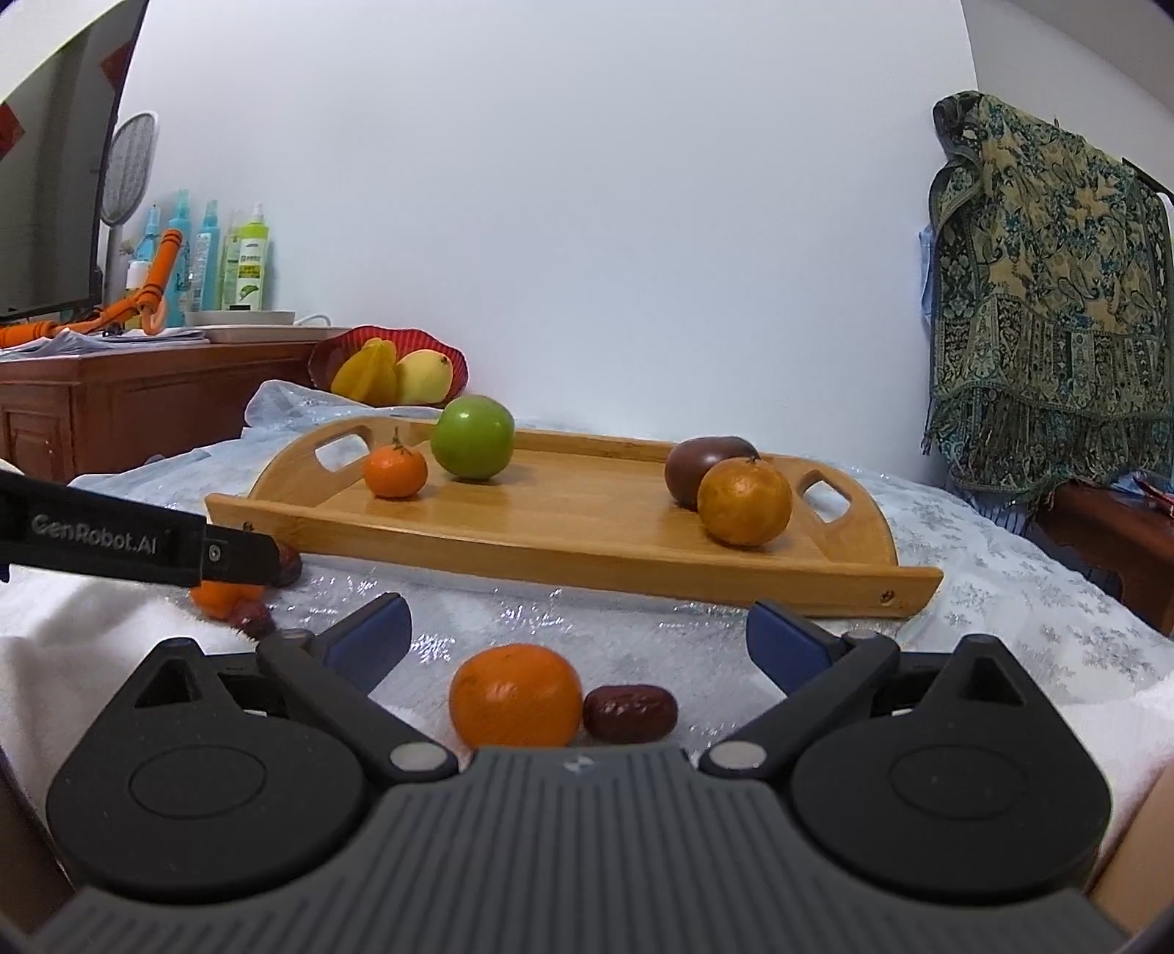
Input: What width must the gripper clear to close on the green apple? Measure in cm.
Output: 5.5
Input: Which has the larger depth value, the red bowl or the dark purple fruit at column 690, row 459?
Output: red bowl
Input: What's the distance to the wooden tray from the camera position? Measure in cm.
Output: 33.7
